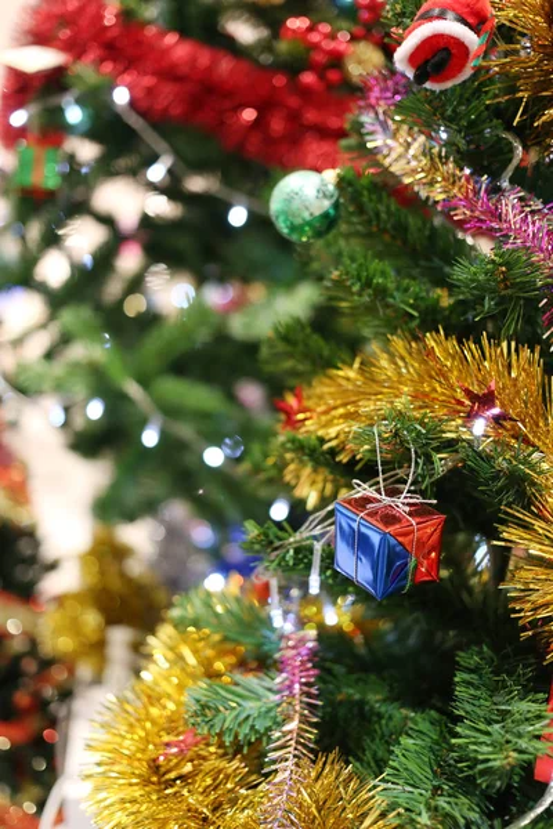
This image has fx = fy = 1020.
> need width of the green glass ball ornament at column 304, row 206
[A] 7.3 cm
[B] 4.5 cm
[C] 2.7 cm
B
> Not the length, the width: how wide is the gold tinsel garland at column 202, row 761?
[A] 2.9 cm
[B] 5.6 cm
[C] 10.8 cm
C
